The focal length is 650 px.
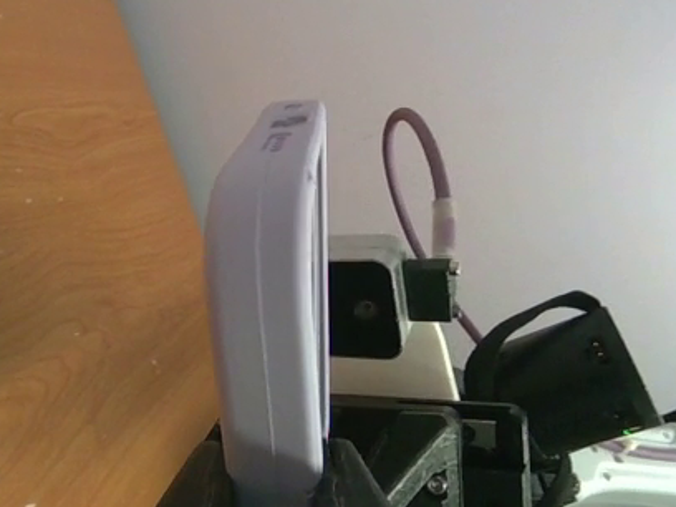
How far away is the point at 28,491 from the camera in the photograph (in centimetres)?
36.2

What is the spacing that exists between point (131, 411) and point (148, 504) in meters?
0.071

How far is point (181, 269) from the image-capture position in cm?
67.4

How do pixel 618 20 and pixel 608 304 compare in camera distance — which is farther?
pixel 608 304

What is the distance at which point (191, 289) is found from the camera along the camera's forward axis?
0.683 m

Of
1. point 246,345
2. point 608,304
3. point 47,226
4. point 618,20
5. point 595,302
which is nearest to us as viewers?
point 246,345

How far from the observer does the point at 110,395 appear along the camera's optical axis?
0.475 metres

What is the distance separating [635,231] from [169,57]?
0.572m

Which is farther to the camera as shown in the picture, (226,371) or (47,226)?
(47,226)

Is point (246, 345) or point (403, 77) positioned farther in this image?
point (403, 77)

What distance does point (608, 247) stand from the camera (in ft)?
2.490

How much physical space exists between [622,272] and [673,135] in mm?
156

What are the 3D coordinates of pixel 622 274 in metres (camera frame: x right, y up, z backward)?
(0.315, -0.023, -0.763)

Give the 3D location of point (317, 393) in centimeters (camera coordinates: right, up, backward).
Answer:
(-0.3, -1.7, -7.7)

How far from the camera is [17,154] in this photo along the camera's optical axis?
17.75 inches

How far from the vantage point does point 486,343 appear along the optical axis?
329mm

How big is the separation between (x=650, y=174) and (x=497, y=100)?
18.0 centimetres

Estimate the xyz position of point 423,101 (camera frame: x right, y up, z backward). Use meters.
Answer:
(0.095, 0.173, -0.752)

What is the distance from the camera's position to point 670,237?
0.747m

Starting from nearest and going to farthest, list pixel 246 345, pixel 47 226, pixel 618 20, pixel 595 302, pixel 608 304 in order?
pixel 246 345, pixel 595 302, pixel 47 226, pixel 618 20, pixel 608 304

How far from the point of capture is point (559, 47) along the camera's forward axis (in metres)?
0.722

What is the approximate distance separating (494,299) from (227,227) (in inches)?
29.21

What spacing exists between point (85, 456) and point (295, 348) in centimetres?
40.7
